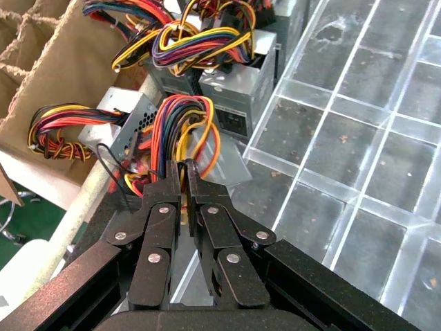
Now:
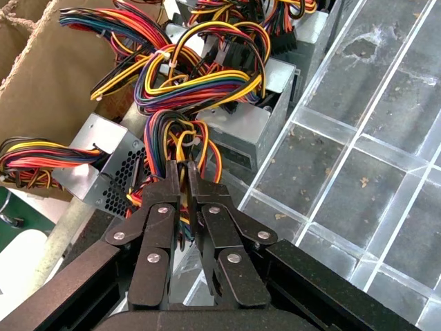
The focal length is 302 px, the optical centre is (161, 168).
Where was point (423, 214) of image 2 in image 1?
[395, 160]
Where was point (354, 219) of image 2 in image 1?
[338, 170]
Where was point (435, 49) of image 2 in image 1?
[390, 30]
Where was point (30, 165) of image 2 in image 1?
[63, 123]
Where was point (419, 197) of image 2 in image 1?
[391, 147]
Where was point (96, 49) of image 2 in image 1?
[108, 41]
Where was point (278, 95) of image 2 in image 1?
[264, 56]
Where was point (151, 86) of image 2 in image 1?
[164, 45]
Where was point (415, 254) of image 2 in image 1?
[392, 193]
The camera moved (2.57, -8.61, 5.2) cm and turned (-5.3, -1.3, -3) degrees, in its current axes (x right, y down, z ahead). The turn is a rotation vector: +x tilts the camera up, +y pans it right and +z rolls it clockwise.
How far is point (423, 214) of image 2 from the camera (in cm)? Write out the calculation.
Same point in image 1: (395, 160)
Lens distortion: small
With the camera's turn undone = (395, 160) rotated by (5.3, 1.3, 3) degrees = (408, 144)
Shift in y = 144 - 214 = -70 px
Pixels from centre = 144 - 168 = -24 px
Depth = (focal length * move down - pixels from centre * move ahead) / shift = (302 * (-8.61) - (-24) * 5.2) / (-70) = (-2600.22 - (-124.8)) / (-70) = -2475.42 / (-70) = 35.4 cm
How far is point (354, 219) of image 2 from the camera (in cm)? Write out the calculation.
Same point in image 1: (338, 170)
Lens distortion: small
With the camera's turn undone = (338, 170) rotated by (5.3, 1.3, 3) degrees = (348, 151)
Shift in y = 151 - 219 = -68 px
Pixels from centre = 151 - 168 = -17 px
Depth = (focal length * move down - pixels from centre * move ahead) / shift = (302 * (-8.61) - (-17) * 5.2) / (-68) = (-2600.22 - (-88.4)) / (-68) = -2511.82 / (-68) = 36.9 cm
